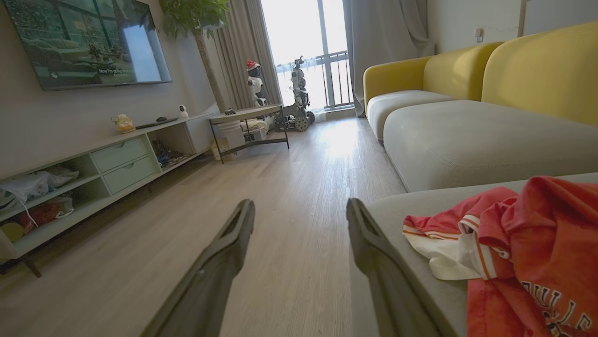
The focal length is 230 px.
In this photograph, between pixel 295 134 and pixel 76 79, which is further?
pixel 295 134

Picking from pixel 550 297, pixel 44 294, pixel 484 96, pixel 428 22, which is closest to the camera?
pixel 550 297

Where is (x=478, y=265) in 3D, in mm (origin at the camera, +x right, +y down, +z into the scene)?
(187, 101, 236)

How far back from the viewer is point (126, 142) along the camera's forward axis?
1.620 meters

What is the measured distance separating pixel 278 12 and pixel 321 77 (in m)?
1.139

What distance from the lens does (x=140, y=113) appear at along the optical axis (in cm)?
211.9

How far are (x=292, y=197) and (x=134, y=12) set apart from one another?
232.8cm

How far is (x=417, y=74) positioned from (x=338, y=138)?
1104mm

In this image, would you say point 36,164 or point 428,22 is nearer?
point 36,164

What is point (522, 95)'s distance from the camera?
103.9cm

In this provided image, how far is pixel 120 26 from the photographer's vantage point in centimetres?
196.0

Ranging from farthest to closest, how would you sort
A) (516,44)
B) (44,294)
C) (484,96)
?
(484,96), (516,44), (44,294)

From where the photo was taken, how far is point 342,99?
3821 millimetres

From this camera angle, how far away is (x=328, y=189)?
1.383 metres

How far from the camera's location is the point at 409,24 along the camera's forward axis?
303.5cm

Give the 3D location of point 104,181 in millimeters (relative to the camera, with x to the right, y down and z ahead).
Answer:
(-1232, 82, 1459)

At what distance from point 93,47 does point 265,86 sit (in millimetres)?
2250

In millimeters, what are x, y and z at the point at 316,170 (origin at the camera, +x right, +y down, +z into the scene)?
(144, 14, 1731)

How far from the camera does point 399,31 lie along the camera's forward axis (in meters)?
3.076

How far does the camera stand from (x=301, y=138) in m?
2.818

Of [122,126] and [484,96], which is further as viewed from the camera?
[122,126]

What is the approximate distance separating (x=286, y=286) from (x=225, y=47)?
3649mm

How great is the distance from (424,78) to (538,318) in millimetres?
2761
